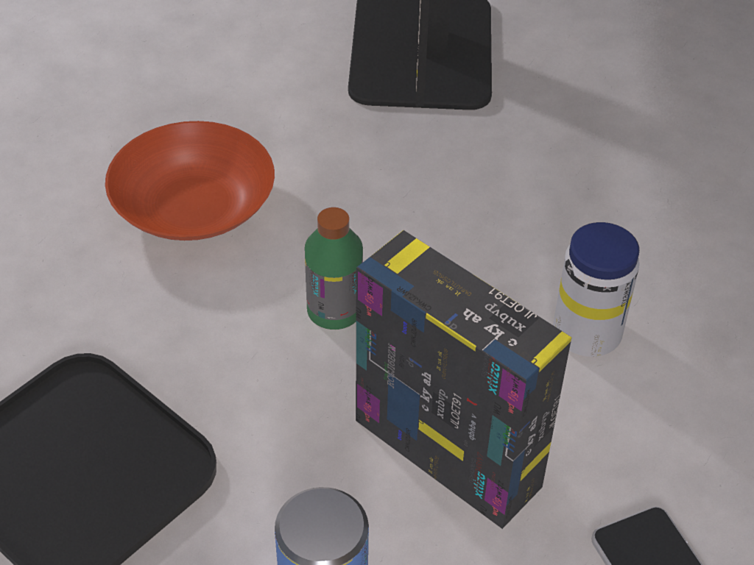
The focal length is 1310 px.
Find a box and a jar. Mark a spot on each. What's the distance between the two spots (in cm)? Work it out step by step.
Box: at (456, 376), depth ≈ 105.5 cm
Jar: at (597, 288), depth ≈ 120.0 cm
Difference across the image ≈ 15.5 cm
Depth difference = 120.0 - 105.5 = 14.5 cm
Distance = √(difference across the image² + depth difference²) = √(15.5² + 14.5²) = 21.2 cm
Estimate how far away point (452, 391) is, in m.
1.073
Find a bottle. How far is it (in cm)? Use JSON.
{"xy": [332, 271], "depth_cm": 123.5}
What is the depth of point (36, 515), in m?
1.147
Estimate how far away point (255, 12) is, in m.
1.648
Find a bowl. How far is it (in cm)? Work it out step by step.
Pixel: (190, 179)
Opposite edges: (105, 180), (273, 180)
Size in pixels = 273 - 105 = 168 px
True size ≈ 17.7 cm
Depth = focal length · true size / size in pixels = 1310 · 17.7 / 168 = 138.0 cm
